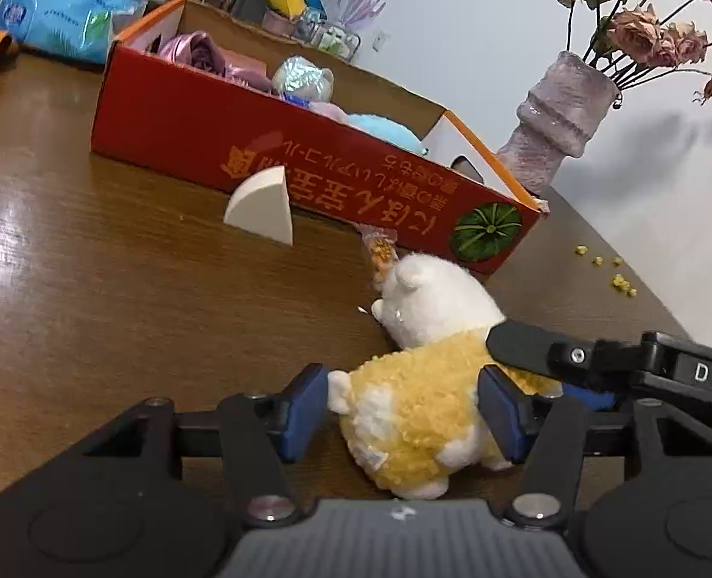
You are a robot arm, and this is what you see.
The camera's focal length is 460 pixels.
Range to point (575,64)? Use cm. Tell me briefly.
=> It's about 59.9 cm away.
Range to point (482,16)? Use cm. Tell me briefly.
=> It's about 122.6 cm away.
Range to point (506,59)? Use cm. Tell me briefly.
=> It's about 111.0 cm away.
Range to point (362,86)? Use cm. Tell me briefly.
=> It's about 45.7 cm away.
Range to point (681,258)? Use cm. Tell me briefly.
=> It's about 64.1 cm away.
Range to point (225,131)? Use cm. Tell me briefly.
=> It's about 24.7 cm away.
